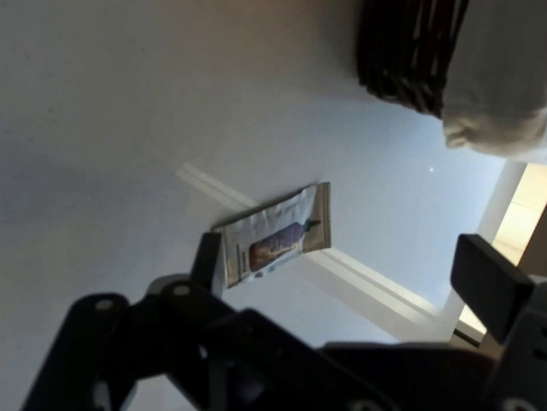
What is the distance between the camera and the dark wicker basket at column 408, row 48? Report lengths in millimeters. A rough figure will do. 179 mm from the camera.
Depth of the white sachet at column 277, row 238 from the viewer? Report lengths in millimeters. A rough figure will do. It's roughly 224 mm from the lens.
i need the depth for the surface at column 455, row 354
Report lengths in millimeters. A rough figure will do. Its depth is about 96 mm.
I'm trying to tell which is farther from the camera, the surface at column 69, row 199 or the surface at column 261, row 186. I'd go with the surface at column 261, row 186.
From the camera's point of view, which is nearer: the surface at column 403, row 141 or the surface at column 104, row 100? That would be the surface at column 104, row 100.
Please tell me whether the surface at column 189, row 147 or the surface at column 443, row 375 is farther from the camera. Probably the surface at column 189, row 147.
